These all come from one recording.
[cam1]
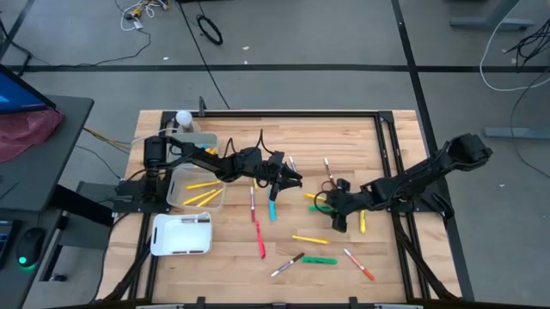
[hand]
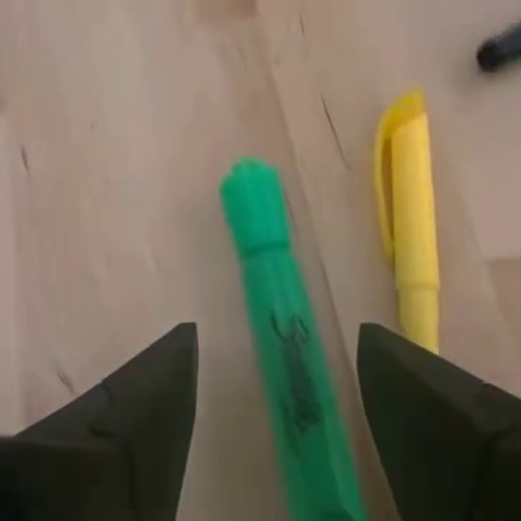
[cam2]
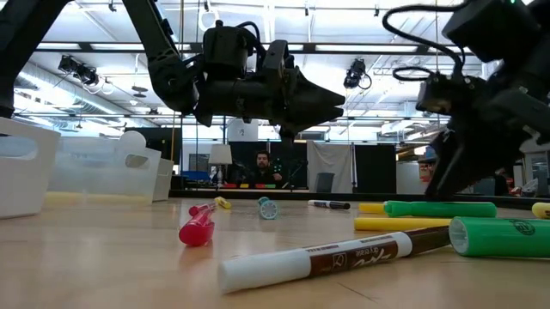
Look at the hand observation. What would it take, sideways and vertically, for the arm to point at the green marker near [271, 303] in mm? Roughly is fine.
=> left 2 mm, then up 3 mm
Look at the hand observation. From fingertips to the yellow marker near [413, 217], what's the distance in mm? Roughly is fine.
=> 56 mm
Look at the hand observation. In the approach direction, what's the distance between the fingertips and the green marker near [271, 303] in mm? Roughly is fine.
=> 15 mm
